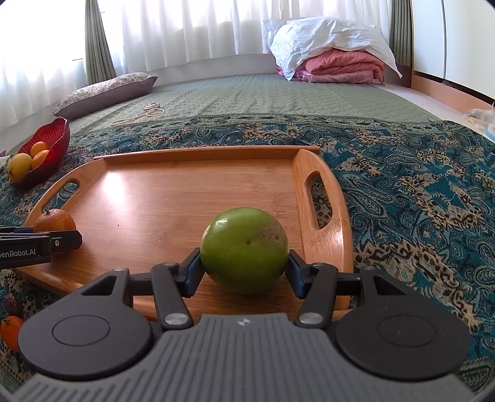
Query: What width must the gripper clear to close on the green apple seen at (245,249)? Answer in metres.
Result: 0.048 m.
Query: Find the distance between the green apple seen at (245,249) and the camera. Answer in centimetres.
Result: 11.3 cm.
